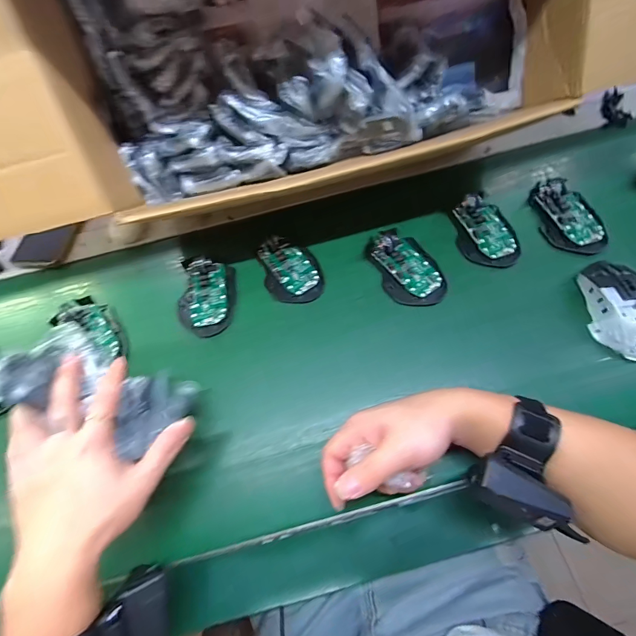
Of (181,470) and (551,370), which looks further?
(551,370)

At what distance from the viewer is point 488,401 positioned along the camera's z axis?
0.992 ft

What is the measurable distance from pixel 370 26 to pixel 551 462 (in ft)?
1.724

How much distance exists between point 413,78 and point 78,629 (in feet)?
1.937

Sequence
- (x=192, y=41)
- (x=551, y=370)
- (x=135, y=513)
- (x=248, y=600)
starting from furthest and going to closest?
(x=551, y=370) → (x=192, y=41) → (x=248, y=600) → (x=135, y=513)

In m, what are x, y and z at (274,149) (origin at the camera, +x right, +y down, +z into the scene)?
(-0.052, -0.203, 0.420)

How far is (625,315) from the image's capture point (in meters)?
0.367

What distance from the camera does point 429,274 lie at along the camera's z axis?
0.433 m

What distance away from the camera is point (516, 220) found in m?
0.469

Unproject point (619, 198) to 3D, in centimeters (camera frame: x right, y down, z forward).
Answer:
(42.8, -16.9, 49.7)

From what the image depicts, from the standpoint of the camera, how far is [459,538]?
0.324m

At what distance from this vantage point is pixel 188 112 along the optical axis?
404 mm

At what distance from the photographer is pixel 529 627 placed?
0.396 metres

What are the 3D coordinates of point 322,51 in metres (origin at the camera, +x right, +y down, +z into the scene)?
(0.005, -0.281, 0.370)

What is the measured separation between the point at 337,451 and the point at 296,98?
378 millimetres

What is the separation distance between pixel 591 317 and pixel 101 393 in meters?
0.516

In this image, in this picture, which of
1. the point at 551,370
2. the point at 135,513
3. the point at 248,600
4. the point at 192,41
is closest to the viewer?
the point at 135,513

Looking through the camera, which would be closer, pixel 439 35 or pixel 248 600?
pixel 248 600

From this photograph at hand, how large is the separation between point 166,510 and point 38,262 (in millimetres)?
398

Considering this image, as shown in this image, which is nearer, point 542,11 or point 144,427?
point 144,427

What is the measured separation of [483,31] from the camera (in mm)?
426

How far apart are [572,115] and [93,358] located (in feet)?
2.384

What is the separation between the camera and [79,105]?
335mm
